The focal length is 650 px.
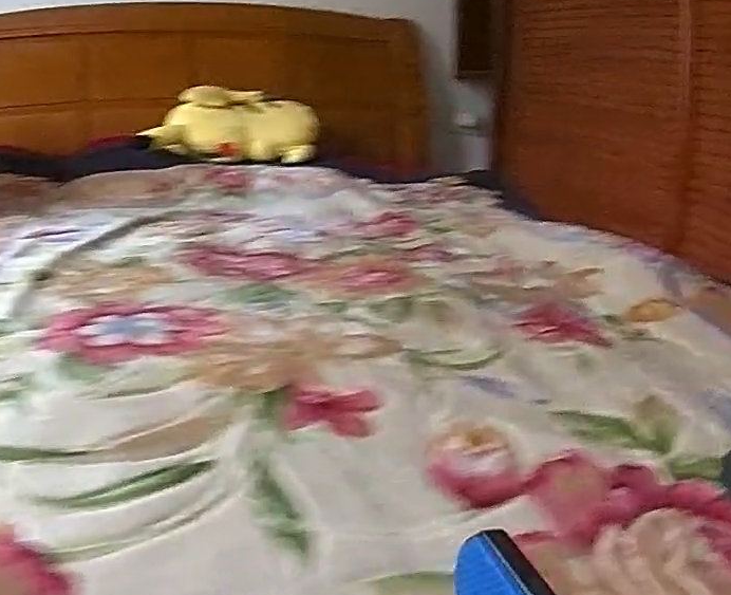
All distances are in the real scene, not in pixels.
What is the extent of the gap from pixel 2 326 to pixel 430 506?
1.534 feet

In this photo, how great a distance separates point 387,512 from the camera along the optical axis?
0.401 metres

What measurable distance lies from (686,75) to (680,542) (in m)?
0.993

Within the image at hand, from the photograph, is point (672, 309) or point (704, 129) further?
point (704, 129)

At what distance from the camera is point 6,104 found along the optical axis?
58.38 inches

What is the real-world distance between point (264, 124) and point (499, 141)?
64.2 cm

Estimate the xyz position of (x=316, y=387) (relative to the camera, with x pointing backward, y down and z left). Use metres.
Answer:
(-0.548, 0.076, 0.041)

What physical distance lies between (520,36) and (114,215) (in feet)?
3.711

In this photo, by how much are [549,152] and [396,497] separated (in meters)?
1.299

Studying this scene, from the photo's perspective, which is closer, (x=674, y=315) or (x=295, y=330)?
(x=295, y=330)

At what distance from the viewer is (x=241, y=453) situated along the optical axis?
43.2 centimetres

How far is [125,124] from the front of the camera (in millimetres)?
1611

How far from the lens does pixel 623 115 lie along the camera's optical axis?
128.0cm

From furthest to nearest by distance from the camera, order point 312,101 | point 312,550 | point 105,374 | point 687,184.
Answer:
1. point 312,101
2. point 687,184
3. point 105,374
4. point 312,550

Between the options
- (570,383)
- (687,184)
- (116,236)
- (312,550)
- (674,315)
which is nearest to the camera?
(312,550)

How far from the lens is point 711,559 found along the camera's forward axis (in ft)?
1.303

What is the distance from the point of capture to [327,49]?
5.876ft

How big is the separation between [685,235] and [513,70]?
0.709m

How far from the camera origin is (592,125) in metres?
1.382

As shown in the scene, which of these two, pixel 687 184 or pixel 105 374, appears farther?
pixel 687 184

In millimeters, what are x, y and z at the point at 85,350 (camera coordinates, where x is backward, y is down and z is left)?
(-559, 47, 258)

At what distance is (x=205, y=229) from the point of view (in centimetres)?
107.5

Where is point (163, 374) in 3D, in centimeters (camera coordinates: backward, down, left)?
(-53.2, 6.6, 17.1)
